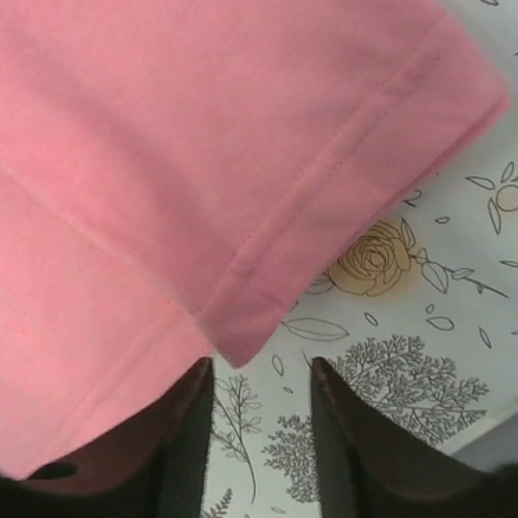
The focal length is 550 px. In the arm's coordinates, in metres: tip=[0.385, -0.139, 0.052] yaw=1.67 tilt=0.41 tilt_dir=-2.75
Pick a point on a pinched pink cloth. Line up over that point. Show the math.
Pinched pink cloth: pixel (96, 163)
Going straight down, the gripper lands at: (267, 338)
Error right in the image ≈ -0.055 m
Error up in the image ≈ 0.046 m
Image right, in the arm's axes = (cos(yaw), sin(yaw)) = (cos(1.67), sin(1.67)) = (-0.099, 0.995)
Image up, in the arm's axes = (-sin(yaw), cos(yaw)) = (-0.995, -0.099)
Move = error right * image right + error up * image up = -0.055 * (-0.099, 0.995) + 0.046 * (-0.995, -0.099) = (-0.040, -0.059) m
Target = tip + move = (0.385, -0.139) + (-0.040, -0.059) = (0.345, -0.198) m
Distance to move = sqrt((-0.040)^2 + (-0.059)^2) = 0.071 m
Already lined up (within 0.02 m)? 0.071 >= 0.02, so no
